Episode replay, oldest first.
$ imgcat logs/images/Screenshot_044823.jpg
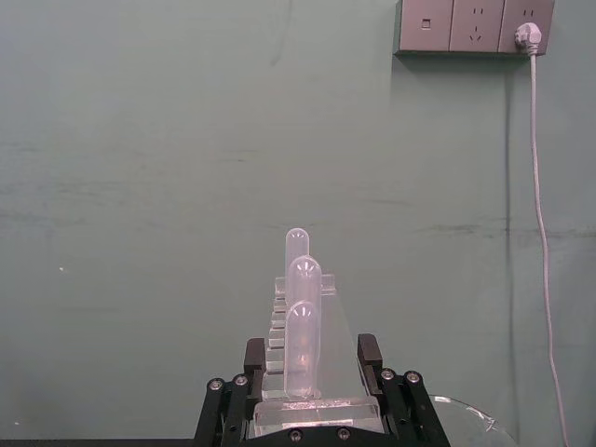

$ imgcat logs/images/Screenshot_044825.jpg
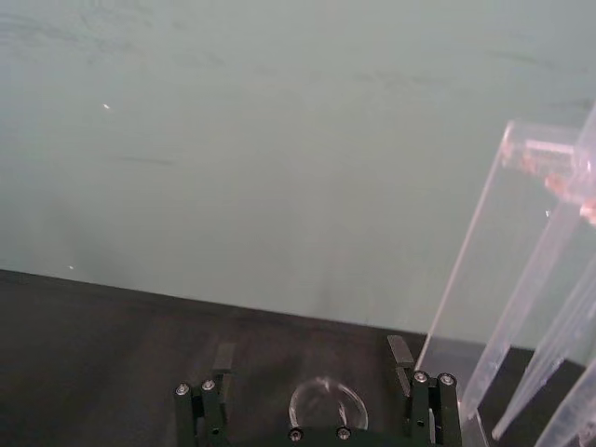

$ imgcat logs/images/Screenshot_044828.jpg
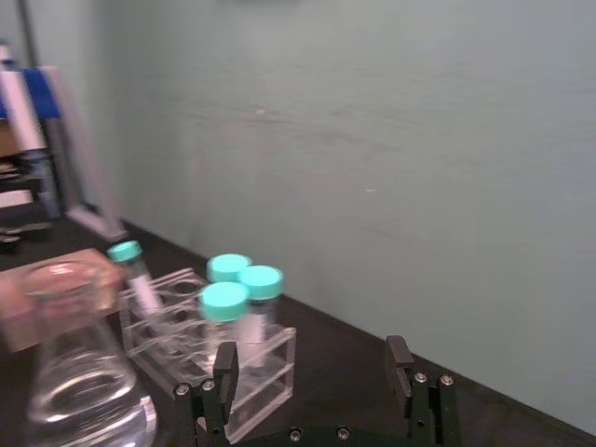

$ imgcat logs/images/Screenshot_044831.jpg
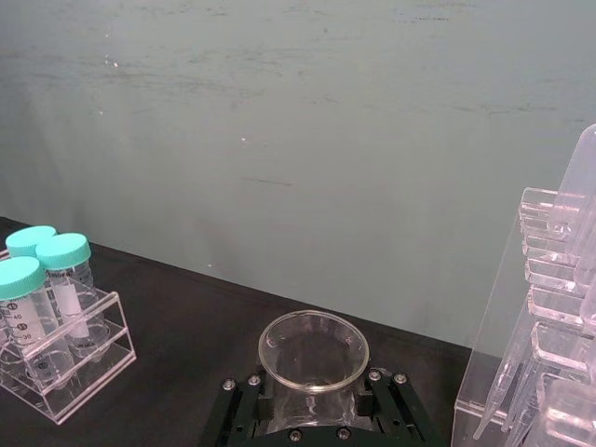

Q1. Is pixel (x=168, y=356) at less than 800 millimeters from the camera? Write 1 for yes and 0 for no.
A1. 1

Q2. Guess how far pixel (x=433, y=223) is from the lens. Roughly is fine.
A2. Approximately 676 millimeters.

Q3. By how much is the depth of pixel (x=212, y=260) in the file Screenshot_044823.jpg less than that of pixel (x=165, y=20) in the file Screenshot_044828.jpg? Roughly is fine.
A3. 301 millimeters.

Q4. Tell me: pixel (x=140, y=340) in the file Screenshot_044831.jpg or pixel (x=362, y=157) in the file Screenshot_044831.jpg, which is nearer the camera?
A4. Pixel (x=140, y=340) in the file Screenshot_044831.jpg.

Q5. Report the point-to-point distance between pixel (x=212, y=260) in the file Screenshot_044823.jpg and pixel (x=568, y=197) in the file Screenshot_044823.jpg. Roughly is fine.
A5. Approximately 697 millimeters.

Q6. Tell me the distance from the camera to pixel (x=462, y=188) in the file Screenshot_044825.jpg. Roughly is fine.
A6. Approximately 596 millimeters.

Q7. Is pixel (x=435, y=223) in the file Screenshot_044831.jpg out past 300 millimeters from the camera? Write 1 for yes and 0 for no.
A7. 1

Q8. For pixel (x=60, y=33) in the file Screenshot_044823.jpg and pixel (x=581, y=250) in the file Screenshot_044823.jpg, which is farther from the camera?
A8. Pixel (x=581, y=250) in the file Screenshot_044823.jpg.

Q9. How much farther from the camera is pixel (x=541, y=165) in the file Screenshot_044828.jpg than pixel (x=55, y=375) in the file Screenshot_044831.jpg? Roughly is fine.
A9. 303 millimeters.

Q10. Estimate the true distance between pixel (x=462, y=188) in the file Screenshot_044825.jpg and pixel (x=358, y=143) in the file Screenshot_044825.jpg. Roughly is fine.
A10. Approximately 185 millimeters.

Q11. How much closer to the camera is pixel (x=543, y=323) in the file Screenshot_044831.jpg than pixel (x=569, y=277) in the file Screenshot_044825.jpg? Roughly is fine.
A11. 528 millimeters.

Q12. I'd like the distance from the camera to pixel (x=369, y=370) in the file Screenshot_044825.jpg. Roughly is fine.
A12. Approximately 240 millimeters.

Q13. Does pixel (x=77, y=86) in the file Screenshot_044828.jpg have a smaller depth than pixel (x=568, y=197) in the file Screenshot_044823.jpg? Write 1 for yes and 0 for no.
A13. 0

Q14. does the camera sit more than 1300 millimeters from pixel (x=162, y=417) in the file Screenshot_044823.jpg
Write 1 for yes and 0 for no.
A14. 0

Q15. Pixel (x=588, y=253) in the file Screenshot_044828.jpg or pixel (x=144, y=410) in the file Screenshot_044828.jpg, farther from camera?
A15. Pixel (x=588, y=253) in the file Screenshot_044828.jpg.

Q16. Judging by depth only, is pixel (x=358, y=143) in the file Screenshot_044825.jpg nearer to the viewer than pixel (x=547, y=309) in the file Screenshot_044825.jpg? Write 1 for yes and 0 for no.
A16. 1

